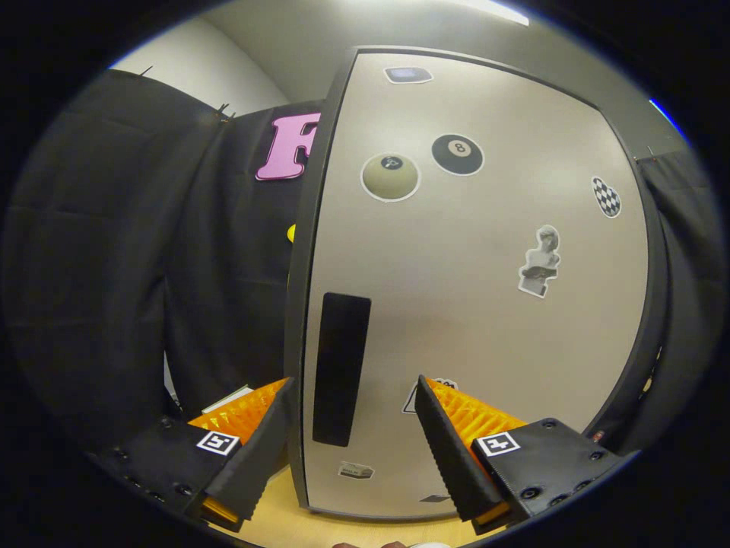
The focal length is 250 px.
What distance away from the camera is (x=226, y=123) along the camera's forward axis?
79.6cm

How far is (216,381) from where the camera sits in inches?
26.89

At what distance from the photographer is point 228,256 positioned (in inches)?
28.54

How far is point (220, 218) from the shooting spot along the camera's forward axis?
74.1cm

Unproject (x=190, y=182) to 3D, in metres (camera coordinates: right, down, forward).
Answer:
(-0.723, -0.441, 0.750)

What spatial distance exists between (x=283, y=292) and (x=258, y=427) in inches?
26.19

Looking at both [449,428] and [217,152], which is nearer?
[449,428]

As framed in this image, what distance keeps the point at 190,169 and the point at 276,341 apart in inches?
34.63

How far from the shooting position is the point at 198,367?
68.8 centimetres

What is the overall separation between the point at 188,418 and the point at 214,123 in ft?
5.193

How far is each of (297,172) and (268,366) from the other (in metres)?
0.743

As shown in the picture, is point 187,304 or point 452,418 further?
point 187,304

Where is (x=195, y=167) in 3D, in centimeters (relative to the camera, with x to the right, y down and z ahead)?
(-72.4, -52.5, 75.5)

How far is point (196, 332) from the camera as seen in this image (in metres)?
0.701

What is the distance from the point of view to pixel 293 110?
30.06 inches

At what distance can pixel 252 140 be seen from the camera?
2.529 ft

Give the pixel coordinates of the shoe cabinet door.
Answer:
[479, 304]

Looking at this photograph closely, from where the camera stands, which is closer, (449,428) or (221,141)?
(449,428)

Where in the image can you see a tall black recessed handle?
(341, 369)
